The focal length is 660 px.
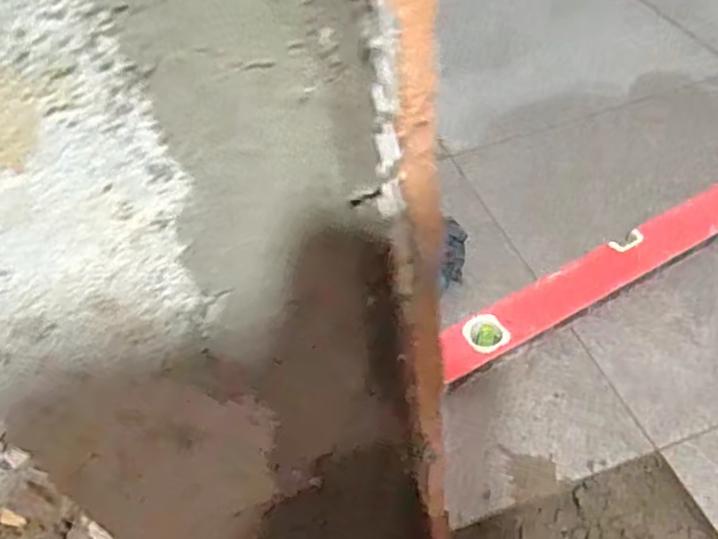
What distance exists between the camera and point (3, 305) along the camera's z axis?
148mm

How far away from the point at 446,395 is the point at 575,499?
158 millimetres

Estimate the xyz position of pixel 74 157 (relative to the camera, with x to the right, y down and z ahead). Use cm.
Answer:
(-5.5, -2.2, 13.0)

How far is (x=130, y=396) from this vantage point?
7.18 inches

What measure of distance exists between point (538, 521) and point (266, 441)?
1.582 ft

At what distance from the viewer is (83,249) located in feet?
0.475

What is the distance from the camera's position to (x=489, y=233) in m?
0.868

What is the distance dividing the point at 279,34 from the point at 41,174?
0.054 metres

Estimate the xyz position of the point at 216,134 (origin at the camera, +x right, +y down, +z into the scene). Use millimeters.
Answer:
(-29, -27, 133)

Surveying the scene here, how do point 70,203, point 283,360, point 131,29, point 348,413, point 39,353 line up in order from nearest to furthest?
point 131,29
point 70,203
point 39,353
point 283,360
point 348,413

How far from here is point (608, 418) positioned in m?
0.665

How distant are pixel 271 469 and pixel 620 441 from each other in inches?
20.30

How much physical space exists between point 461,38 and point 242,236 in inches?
46.82

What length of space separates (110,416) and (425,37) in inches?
5.35

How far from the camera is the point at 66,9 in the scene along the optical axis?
110mm

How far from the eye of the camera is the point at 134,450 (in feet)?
0.662

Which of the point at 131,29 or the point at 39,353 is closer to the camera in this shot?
the point at 131,29

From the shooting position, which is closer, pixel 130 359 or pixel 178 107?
pixel 178 107

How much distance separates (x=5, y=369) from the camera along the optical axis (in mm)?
162

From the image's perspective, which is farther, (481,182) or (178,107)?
(481,182)

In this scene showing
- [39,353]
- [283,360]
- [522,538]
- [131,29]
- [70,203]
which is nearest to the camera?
[131,29]

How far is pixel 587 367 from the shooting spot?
2.327ft

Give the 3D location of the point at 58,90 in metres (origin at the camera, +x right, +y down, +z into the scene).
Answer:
(-0.054, -0.032, 0.120)
